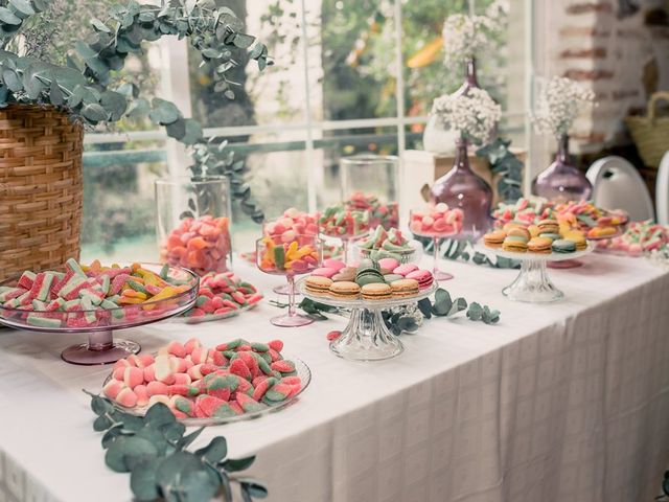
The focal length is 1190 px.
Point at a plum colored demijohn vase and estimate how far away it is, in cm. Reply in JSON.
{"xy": [465, 195], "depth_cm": 237.1}
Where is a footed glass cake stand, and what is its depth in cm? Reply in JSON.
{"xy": [366, 325], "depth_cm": 177.4}
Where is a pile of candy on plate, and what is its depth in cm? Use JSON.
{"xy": [207, 379], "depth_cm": 156.2}
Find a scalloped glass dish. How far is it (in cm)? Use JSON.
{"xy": [228, 419], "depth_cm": 152.2}
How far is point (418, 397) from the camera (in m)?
1.68
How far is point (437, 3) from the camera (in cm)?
311.3
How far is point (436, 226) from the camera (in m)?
2.11
